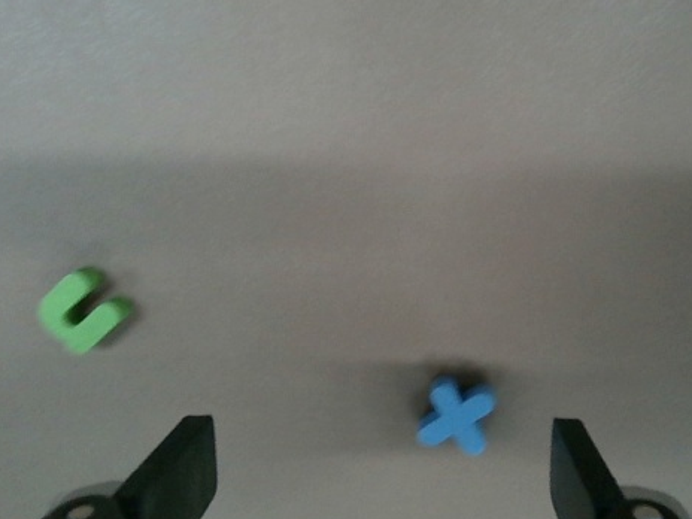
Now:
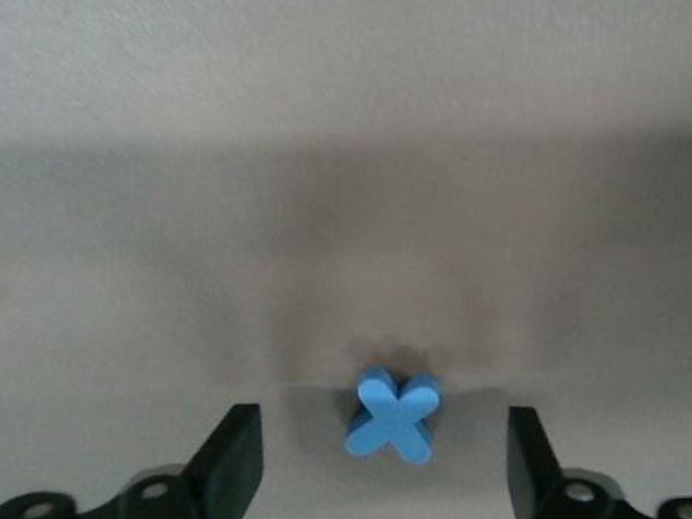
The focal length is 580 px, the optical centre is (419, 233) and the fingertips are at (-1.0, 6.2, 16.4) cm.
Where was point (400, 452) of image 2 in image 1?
[461, 443]
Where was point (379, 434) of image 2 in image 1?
[445, 428]
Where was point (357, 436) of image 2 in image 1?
[428, 429]
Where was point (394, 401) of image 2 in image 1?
[458, 402]
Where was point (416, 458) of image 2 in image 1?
[473, 448]
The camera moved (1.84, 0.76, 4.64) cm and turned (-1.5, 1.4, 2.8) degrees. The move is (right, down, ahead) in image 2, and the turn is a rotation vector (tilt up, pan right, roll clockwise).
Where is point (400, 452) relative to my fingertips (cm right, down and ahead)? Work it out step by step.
In image 1: (461, 443)
Lens distortion: small
Corrected for the turn = (461, 443) rotated by (1.5, -1.4, -2.8) degrees = (456, 424)
Parallax in x = 456 - 400 = 56 px
Pixels from centre = 456 - 419 = 37 px
Depth = (focal length × move right - pixels from centre × move ahead) / parallax = (580 × 1.84 - 37 × 4.64) / 56 = (1067.2 - 171.68) / 56 = 895.52 / 56 = 16.0 cm
Right of the camera = (x - centre x) × depth / focal length = (400 - 419) × 16.0 / 580 = -0.5 cm
Down from the camera = (y - centre y) × depth / focal length = (452 - 233) × 16.0 / 580 = 6.0 cm
Offset = (right, down, depth) - fingertips = (-0.5, 6.0, 16.0) - (-1.0, 6.2, 16.4) = (0.5, -0.2, -0.4) cm
Would the fingertips close on that exact spot? yes
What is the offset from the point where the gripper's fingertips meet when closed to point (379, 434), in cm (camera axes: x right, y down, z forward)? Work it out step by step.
In image 1: (445, 428)
Lens distortion: small
Corrected for the turn = (445, 428) rotated by (1.5, -1.4, -2.8) degrees = (440, 410)
Parallax in x = 440 - 379 = 61 px
Pixels from centre = 440 - 419 = 21 px
Depth = (focal length × move right - pixels from centre × move ahead) / parallax = (580 × 1.84 - 21 × 4.64) / 61 = (1067.2 - 97.44) / 61 = 969.76 / 61 = 15.9 cm
Right of the camera = (x - centre x) × depth / focal length = (379 - 419) × 15.9 / 580 = -1.1 cm
Down from the camera = (y - centre y) × depth / focal length = (434 - 233) × 15.9 / 580 = 5.5 cm
Offset = (right, down, depth) - fingertips = (-1.1, 5.5, 15.9) - (-1.0, 6.2, 16.4) = (-0.1, -0.7, -0.5) cm
Would the fingertips close on that exact spot? yes
